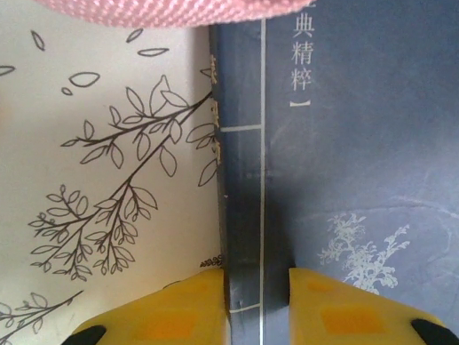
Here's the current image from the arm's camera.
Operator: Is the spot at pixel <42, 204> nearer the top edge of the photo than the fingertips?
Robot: Yes
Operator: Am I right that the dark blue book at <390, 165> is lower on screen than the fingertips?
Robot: No
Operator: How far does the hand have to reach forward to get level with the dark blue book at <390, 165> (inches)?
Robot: 0.3 in
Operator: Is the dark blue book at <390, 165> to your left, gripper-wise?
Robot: No
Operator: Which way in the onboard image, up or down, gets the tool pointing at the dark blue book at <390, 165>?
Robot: Up
